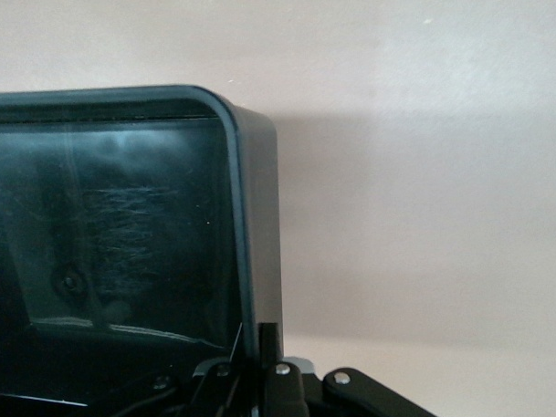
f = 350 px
Measured from the camera, the point at [509, 74] is 13.3 in away.
The scene depth at the point at [58, 69] is 16.6 in.
In this image, the depth of the point at [271, 359] is roughly 4.9 in.
From the lens, the point at [508, 60] is about 13.2 in away.
Seen from the camera, the point at [339, 349] lies at a depth of 17.8 in.
